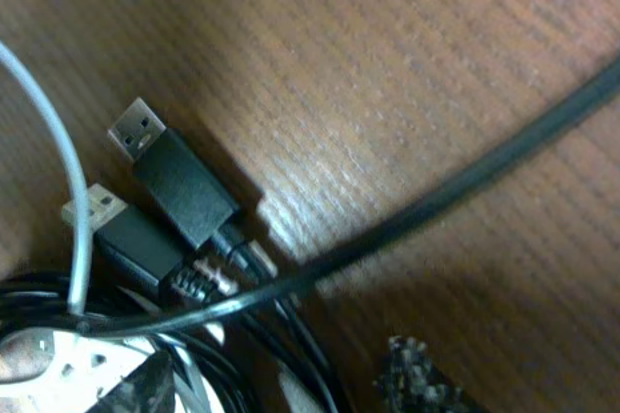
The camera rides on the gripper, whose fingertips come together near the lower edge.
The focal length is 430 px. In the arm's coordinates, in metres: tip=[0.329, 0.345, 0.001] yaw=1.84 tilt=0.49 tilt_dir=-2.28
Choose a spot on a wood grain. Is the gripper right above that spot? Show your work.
Wood grain: pixel (335, 99)
Going straight down, the gripper lands at: (282, 381)
Gap right in the picture ≈ 0.013 m
Gap up in the picture ≈ 0.066 m
Picture right, in the arm's axes = (cos(yaw), sin(yaw)) = (cos(1.84), sin(1.84)) = (-0.266, 0.964)
Picture up, in the arm's axes = (-sin(yaw), cos(yaw)) = (-0.964, -0.266)
Move = gap right × picture right + gap up × picture up = 0.013 × (-0.266, 0.964) + 0.066 × (-0.964, -0.266) = (-0.067, -0.005) m
Goal = tip + move = (0.329, 0.345) + (-0.067, -0.005) = (0.262, 0.340) m
Length of the move = √((-0.067)² + (-0.005)²) = 0.067 m
Lined up (within 0.02 m)? 0.067 ≥ 0.02, so no
